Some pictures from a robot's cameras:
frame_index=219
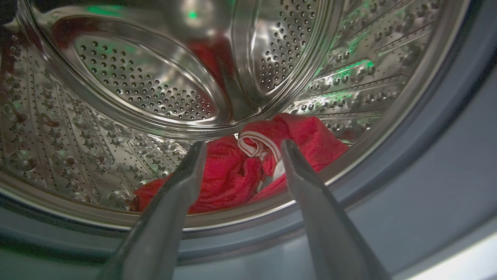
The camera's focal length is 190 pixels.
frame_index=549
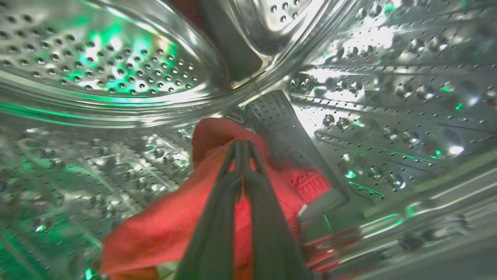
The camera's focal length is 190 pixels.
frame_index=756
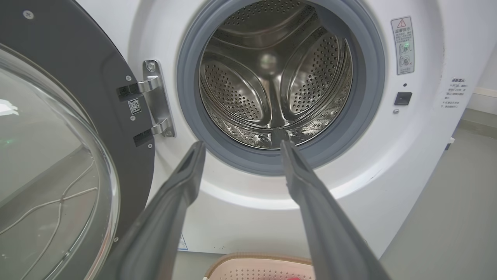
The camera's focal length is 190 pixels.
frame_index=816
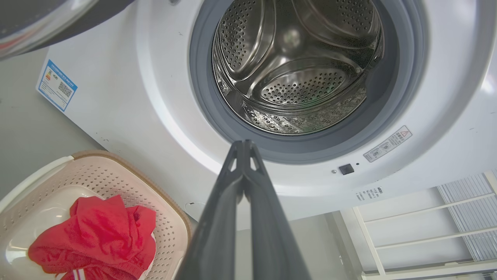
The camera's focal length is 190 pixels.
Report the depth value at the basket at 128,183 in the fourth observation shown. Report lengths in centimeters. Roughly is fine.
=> 40 centimeters.
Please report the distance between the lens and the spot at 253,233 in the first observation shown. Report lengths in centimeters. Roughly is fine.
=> 20 centimeters.
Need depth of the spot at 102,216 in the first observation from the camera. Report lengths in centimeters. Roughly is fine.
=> 15 centimeters.
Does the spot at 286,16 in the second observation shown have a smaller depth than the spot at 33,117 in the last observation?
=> Yes.
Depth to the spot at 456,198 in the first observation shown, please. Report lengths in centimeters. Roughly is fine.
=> 12 centimeters.
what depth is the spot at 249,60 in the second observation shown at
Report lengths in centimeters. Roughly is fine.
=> 30 centimeters.
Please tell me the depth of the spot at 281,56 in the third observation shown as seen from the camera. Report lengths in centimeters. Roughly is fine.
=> 65 centimeters.
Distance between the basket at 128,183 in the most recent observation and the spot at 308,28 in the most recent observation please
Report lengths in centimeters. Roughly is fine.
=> 63 centimeters.
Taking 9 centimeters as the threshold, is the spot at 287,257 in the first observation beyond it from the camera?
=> Yes.
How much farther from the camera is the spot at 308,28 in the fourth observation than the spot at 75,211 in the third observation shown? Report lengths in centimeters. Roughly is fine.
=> 33 centimeters.
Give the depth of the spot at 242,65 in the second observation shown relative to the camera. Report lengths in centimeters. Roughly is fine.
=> 31 centimeters.
